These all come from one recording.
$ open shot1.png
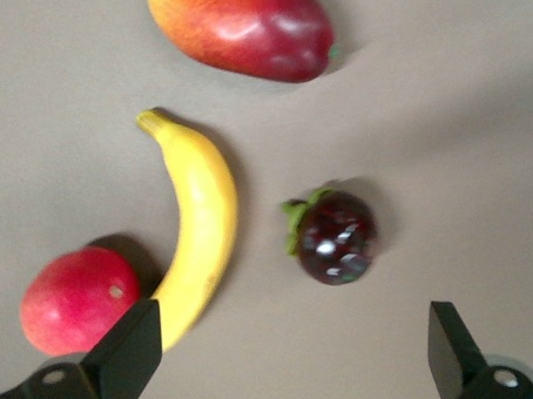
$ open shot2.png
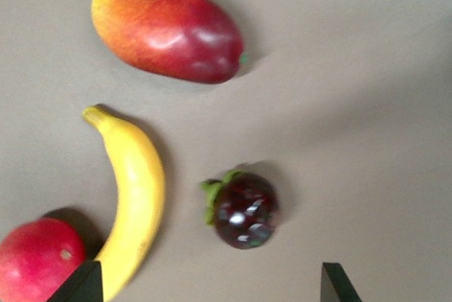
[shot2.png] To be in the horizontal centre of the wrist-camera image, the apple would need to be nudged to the right.
